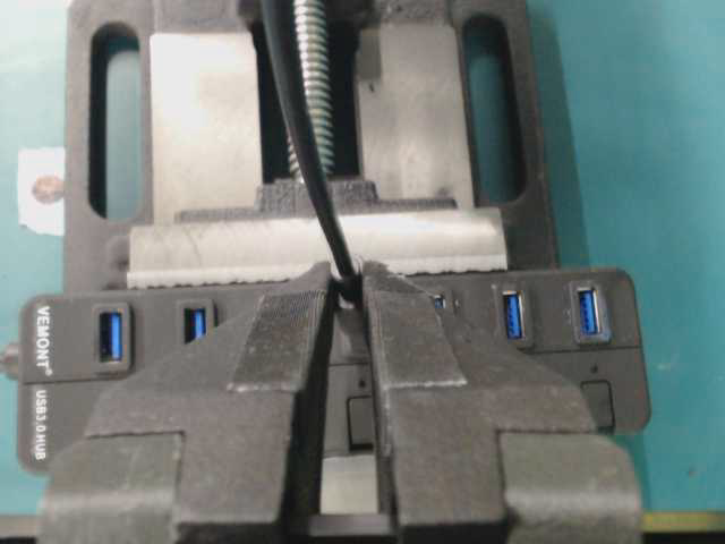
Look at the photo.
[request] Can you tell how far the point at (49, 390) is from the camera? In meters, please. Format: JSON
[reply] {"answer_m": 0.183}
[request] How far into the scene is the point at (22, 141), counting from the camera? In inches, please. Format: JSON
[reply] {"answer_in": 10.0}
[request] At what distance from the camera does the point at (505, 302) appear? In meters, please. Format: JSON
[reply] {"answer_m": 0.200}
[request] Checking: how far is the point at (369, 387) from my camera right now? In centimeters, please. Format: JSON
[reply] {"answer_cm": 19.1}
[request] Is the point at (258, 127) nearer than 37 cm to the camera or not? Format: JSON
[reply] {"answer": true}
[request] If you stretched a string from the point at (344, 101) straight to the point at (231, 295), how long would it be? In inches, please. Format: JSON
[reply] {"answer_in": 3.7}
